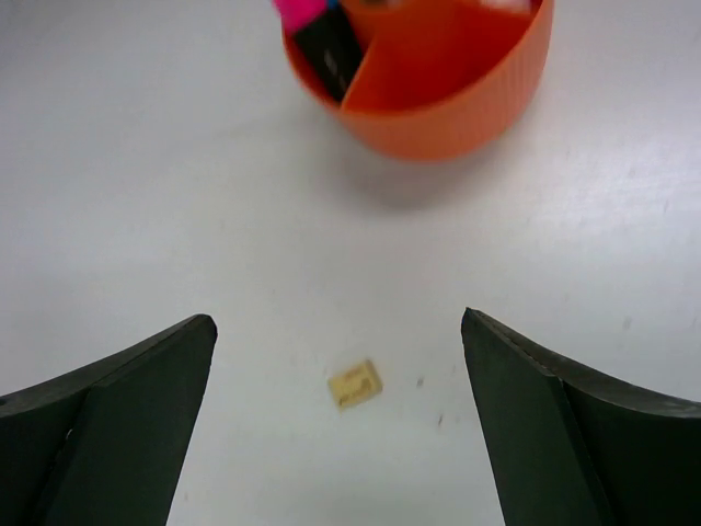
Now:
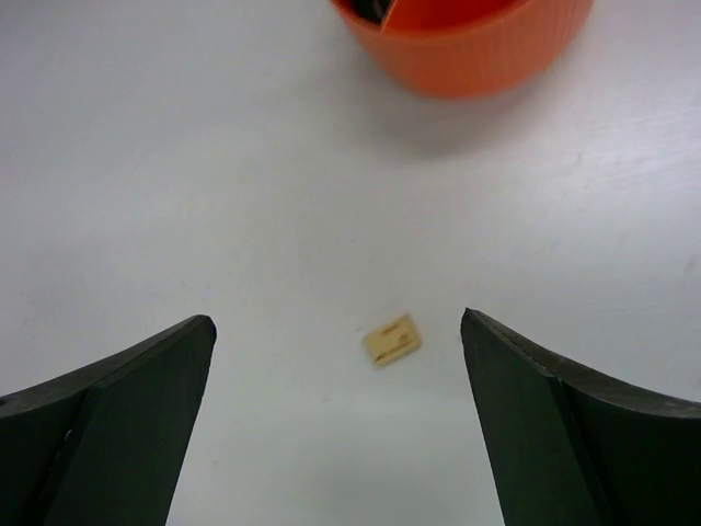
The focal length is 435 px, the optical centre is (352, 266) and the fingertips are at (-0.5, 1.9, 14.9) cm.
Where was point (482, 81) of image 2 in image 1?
[445, 149]
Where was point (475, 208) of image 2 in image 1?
[440, 258]
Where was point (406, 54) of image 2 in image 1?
[373, 128]
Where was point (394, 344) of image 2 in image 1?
[357, 388]
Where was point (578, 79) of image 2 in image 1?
[534, 139]
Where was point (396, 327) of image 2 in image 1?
[358, 371]
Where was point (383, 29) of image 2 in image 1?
[343, 109]
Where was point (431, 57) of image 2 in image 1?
[395, 131]
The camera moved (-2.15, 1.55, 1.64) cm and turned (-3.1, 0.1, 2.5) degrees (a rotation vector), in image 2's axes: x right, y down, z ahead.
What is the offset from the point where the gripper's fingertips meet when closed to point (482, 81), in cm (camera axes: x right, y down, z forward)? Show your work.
Match in image 1: (445, 149)
Lens distortion: small
With the camera's turn undone = (445, 149) rotated by (3.1, -0.1, -2.5) degrees = (440, 119)
Shift in x = 440 - 482 = -42 px
Pixels from centre = 440 - 352 = 88 px
Depth = (focal length * move right - pixels from centre * move ahead) / shift = (435 * (-2.15) - 88 * 1.64) / (-42) = (-935.25 - 144.32) / (-42) = -1079.57 / (-42) = 25.7 cm
Right of the camera = (x - centre x) * depth / focal length = (482 - 352) * 25.7 / 435 = 7.7 cm
Down from the camera = (y - centre y) * depth / focal length = (81 - 266) * 25.7 / 435 = -10.9 cm
Offset = (right, down, depth) - fingertips = (7.7, -10.9, 25.7) - (-0.5, 1.9, 14.9) = (8.2, -12.8, 10.8) cm
Between the fingers? no
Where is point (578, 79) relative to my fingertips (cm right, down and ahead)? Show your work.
Match in image 1: (534, 139)
Lens distortion: small
With the camera's turn undone = (534, 139) rotated by (3.1, -0.1, -2.5) degrees = (530, 105)
Shift in x = 530 - 578 = -48 px
Pixels from centre = 530 - 352 = 178 px
Depth = (focal length * move right - pixels from centre * move ahead) / shift = (435 * (-2.15) - 178 * 1.64) / (-48) = (-935.25 - 291.92) / (-48) = -1227.17 / (-48) = 25.6 cm
Right of the camera ≈ 13.5 cm
Down from the camera ≈ -11.2 cm
Offset = (right, down, depth) - fingertips = (13.5, -11.2, 25.6) - (-0.5, 1.9, 14.9) = (14.0, -13.1, 10.7) cm
Between the fingers? no
